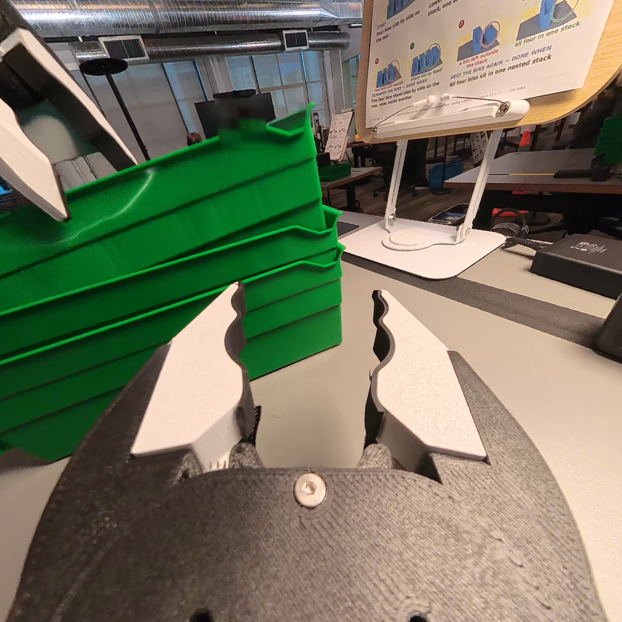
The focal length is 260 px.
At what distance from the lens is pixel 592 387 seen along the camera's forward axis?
0.18 meters

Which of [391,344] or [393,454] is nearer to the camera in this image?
[393,454]

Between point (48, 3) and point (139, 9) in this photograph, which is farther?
point (139, 9)

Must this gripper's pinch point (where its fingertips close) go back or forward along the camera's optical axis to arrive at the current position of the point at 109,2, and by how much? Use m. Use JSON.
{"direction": "forward", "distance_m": 3.280}

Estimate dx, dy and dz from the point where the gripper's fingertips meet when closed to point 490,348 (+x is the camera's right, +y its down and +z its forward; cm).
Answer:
(15.6, 4.7, 7.2)

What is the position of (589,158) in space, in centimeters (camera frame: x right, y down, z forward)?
(138.5, -76.0, 129.8)

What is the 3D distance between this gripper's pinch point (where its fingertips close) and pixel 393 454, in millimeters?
101

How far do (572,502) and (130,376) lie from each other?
0.28m

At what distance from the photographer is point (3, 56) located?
0.15 metres

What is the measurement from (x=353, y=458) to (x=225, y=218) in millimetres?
175

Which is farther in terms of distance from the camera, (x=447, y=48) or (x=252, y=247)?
(x=447, y=48)

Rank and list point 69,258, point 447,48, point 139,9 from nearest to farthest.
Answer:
point 69,258, point 447,48, point 139,9

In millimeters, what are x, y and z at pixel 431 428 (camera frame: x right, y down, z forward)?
(30, 30, 66)

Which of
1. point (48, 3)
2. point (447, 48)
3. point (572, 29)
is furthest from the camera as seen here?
point (48, 3)

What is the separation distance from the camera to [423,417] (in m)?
0.07

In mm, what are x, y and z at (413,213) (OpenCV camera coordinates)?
(1233, -1167, 3139)

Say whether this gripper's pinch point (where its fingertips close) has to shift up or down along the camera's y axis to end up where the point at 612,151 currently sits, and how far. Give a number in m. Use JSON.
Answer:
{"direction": "up", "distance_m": 0.659}

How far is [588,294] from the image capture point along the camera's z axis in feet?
0.84

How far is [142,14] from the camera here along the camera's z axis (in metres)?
3.67

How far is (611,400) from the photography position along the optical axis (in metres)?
0.17

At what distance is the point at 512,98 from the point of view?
28.1 centimetres

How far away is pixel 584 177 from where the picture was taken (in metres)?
1.10

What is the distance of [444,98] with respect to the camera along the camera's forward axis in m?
0.33

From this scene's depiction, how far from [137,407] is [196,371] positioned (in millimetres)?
17

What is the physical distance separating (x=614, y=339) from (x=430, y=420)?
8.90 inches

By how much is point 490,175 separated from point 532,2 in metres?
1.47

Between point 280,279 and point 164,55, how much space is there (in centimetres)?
710.9
